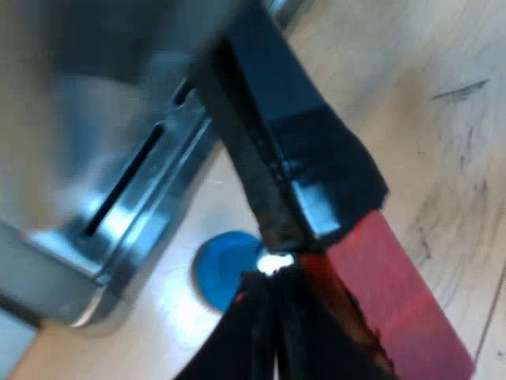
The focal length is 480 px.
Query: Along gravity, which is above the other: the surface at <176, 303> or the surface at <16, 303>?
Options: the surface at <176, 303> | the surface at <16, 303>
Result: the surface at <16, 303>
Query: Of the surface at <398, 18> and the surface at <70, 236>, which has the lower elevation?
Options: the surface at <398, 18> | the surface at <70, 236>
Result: the surface at <398, 18>
